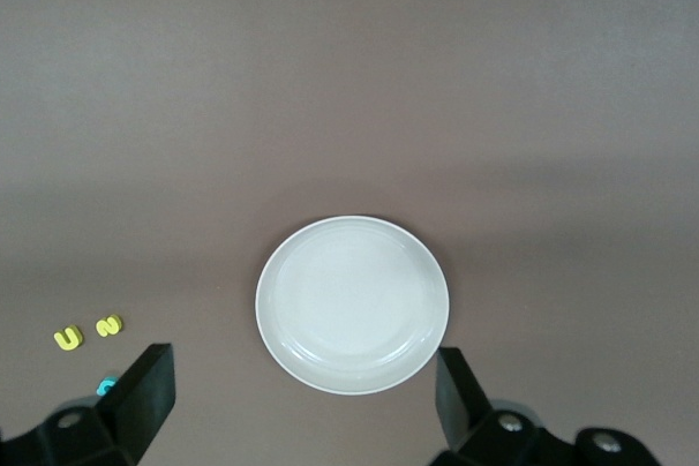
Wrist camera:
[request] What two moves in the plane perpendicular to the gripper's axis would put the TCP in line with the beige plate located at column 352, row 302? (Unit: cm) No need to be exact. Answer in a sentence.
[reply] Go 3 centimetres to the right and 9 centimetres down.
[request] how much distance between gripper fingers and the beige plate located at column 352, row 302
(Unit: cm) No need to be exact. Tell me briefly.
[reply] Close to 32 centimetres.
